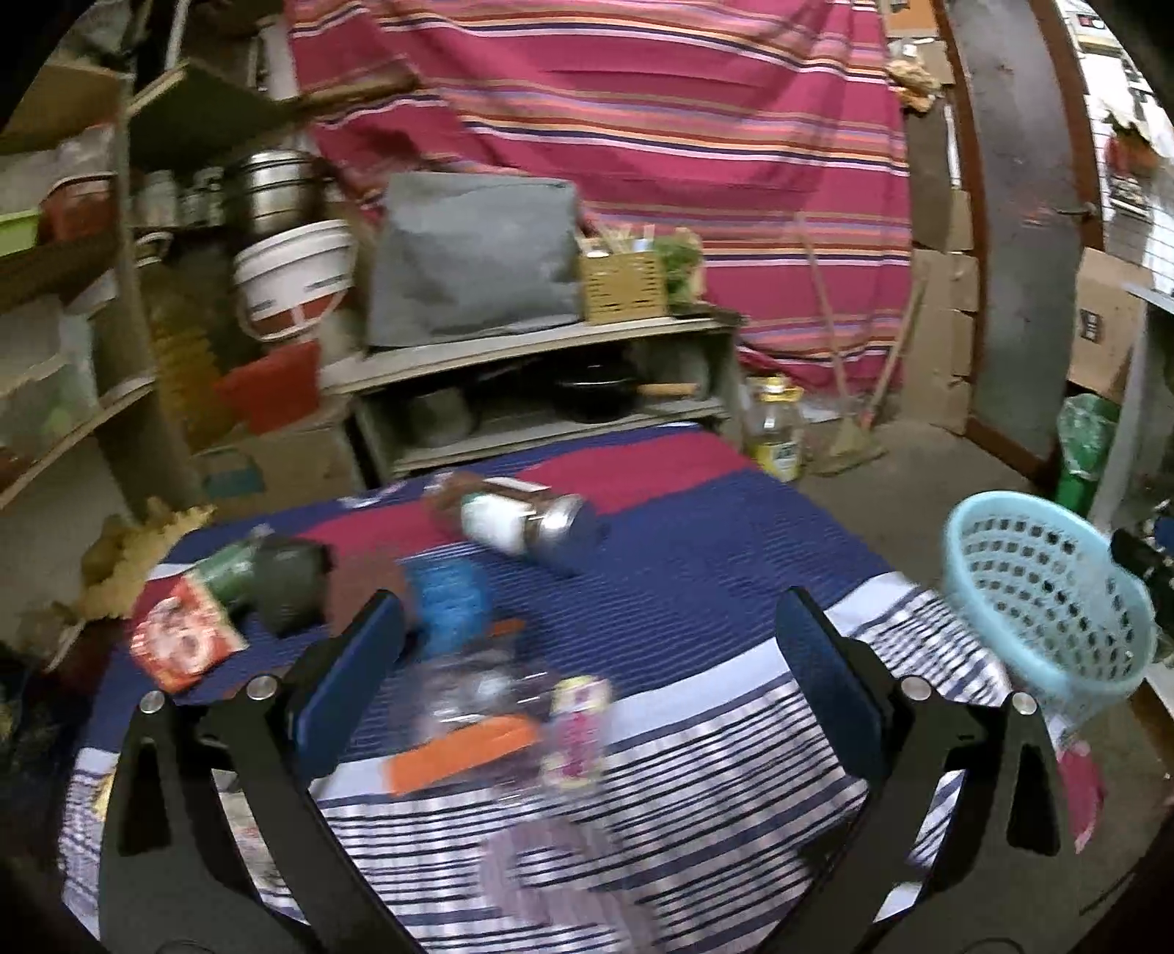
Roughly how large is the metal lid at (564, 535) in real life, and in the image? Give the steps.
Physical size ≈ 5.5 cm
Edge pixels: (550, 566), (584, 497)
Apparent size = sqrt((584 - 550)^2 + (566 - 497)^2) = 77 px
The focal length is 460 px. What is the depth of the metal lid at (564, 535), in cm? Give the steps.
Distance from the camera = focal length * physical size / apparent size = 460 * 5.5 / 77 = 32.9 cm
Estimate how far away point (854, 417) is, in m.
1.38
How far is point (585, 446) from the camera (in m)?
0.48
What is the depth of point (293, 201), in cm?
71.5
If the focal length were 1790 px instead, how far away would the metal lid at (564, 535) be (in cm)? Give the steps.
Distance from the camera = focal length * physical size / apparent size = 1790 * 5.5 / 77 = 127.9 cm
